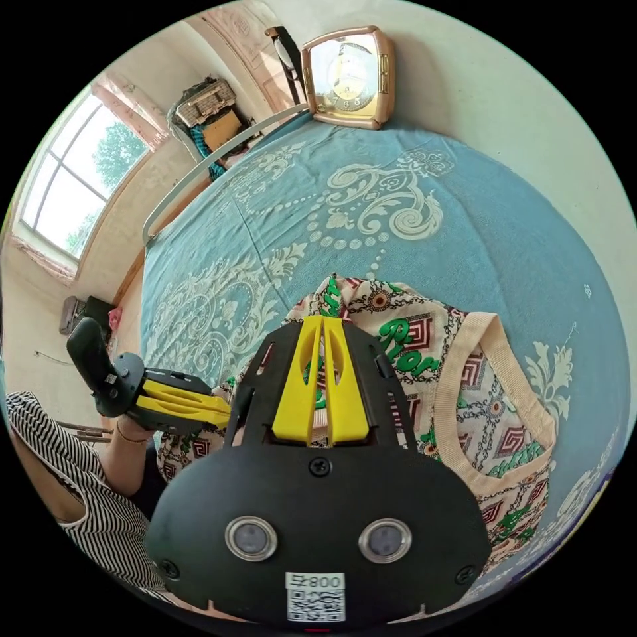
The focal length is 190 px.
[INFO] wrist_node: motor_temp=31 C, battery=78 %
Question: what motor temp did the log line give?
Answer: The log gives a motor temp of 31 C.

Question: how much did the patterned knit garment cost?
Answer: Can't tell from a photo.

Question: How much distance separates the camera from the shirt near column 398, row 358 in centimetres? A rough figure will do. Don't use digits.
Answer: twenty-one centimetres

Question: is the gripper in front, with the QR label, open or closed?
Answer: It looks closed, with its yellow fingers together.

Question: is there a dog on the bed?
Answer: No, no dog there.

